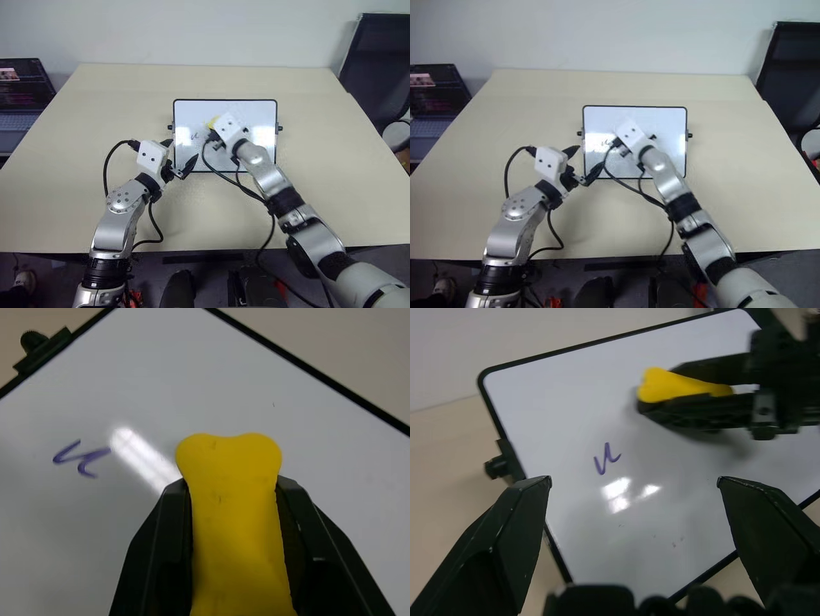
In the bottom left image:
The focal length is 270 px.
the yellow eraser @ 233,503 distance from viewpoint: 8.1 centimetres
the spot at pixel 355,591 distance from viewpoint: 5.7 centimetres
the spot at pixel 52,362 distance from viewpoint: 12.8 centimetres
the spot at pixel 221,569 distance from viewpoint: 7.3 centimetres
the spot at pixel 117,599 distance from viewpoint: 5.7 centimetres
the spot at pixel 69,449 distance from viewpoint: 11.5 centimetres
